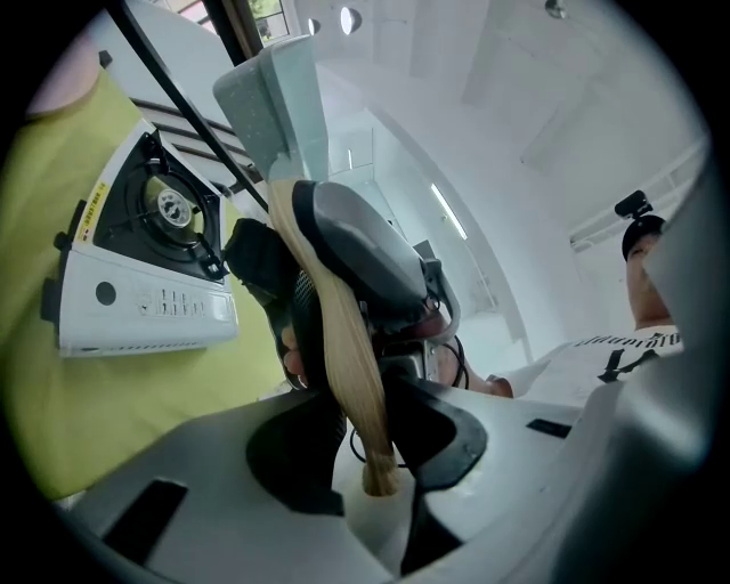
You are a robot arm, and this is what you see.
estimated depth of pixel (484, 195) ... 53 inches
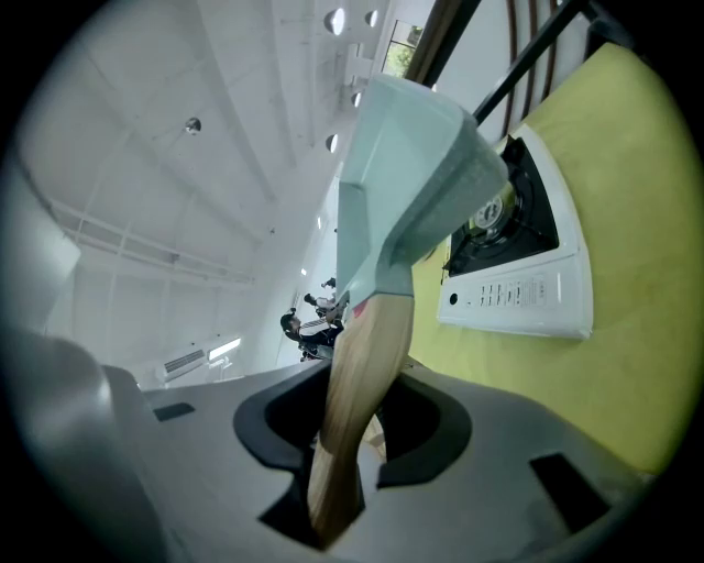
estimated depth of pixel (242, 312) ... 181 inches
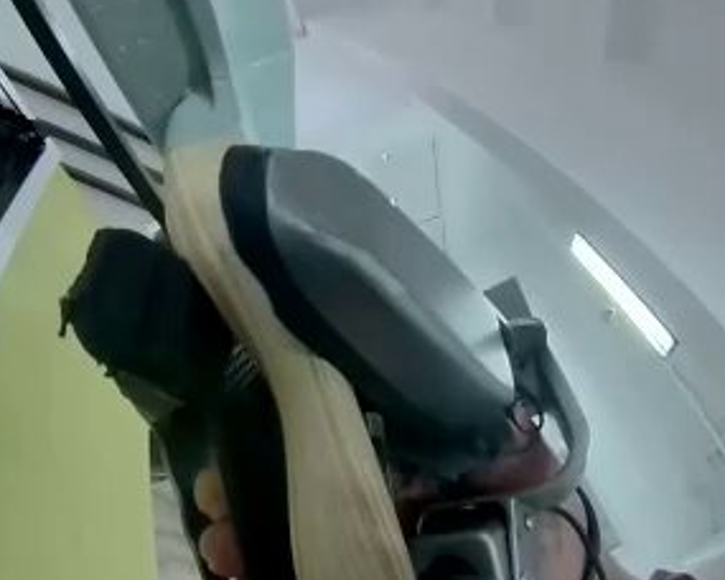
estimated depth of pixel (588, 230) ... 65 inches
